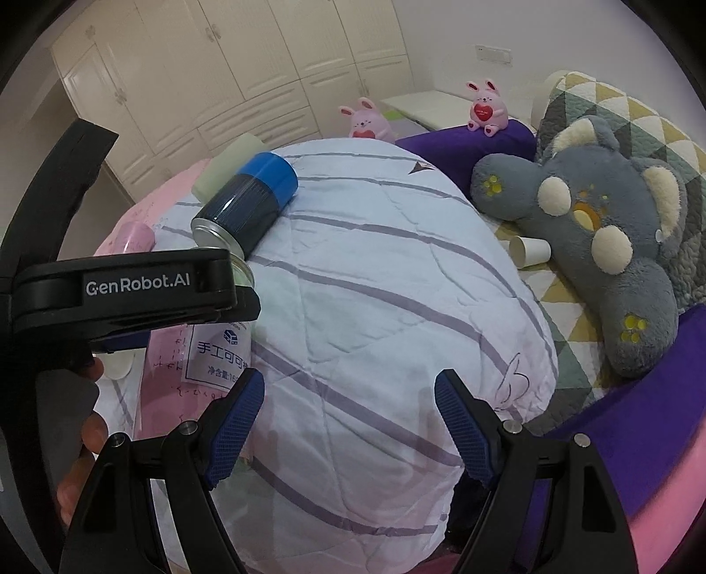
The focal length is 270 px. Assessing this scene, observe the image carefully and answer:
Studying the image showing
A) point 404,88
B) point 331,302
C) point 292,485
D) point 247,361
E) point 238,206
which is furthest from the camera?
point 404,88

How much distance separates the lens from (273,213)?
0.827ft

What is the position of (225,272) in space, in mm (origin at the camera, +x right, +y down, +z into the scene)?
(-41, -10, 84)

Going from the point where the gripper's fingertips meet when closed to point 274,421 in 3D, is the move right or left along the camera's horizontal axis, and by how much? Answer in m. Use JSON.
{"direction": "left", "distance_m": 0.043}

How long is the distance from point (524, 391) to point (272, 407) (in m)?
0.183

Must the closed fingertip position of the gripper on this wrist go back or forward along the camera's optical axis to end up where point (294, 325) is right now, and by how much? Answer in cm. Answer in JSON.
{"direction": "forward", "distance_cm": 5.0}

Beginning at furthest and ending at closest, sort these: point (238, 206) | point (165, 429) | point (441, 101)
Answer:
point (441, 101) > point (238, 206) > point (165, 429)

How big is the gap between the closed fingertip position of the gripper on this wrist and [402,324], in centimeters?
4.7

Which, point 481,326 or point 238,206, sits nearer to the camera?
point 481,326

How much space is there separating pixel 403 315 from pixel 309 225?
0.133m

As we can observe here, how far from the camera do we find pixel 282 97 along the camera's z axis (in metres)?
1.431

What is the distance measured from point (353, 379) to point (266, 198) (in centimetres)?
18.6

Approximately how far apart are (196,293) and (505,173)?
2.239ft

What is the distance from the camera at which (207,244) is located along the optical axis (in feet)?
0.735

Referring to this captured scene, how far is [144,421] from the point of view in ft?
0.310

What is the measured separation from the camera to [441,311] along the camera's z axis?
15.5 centimetres

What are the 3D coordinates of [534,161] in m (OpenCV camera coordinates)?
(0.536, -0.406, 0.571)

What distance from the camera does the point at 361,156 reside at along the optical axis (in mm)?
303

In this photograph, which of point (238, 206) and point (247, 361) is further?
point (238, 206)

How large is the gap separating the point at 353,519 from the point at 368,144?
394mm

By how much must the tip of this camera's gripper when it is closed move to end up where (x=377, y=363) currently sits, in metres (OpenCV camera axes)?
(0.015, -0.003, 0.017)

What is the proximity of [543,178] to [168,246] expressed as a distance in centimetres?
74.8

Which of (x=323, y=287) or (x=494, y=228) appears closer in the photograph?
(x=323, y=287)

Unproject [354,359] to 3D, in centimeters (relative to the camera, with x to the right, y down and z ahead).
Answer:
(0.4, 3.2, 15.1)

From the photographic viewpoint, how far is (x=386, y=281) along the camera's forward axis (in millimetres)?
178

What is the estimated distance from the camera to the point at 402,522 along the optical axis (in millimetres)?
103

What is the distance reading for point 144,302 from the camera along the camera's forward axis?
6.8 cm
